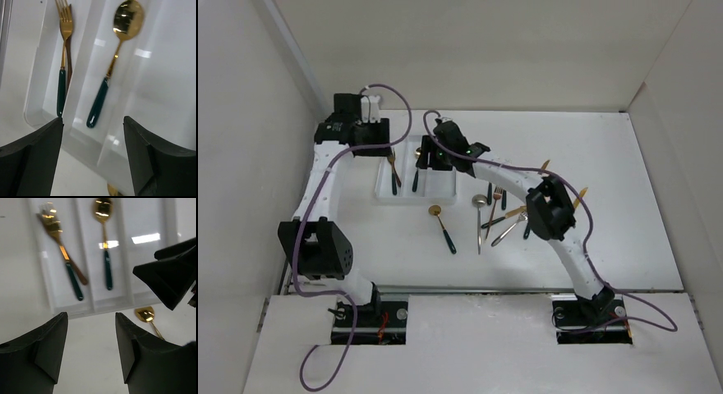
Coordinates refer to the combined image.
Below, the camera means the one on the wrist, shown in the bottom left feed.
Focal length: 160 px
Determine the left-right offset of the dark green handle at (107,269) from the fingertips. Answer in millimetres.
30 millimetres to the right.
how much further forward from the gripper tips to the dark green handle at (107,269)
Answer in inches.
About 7 inches.
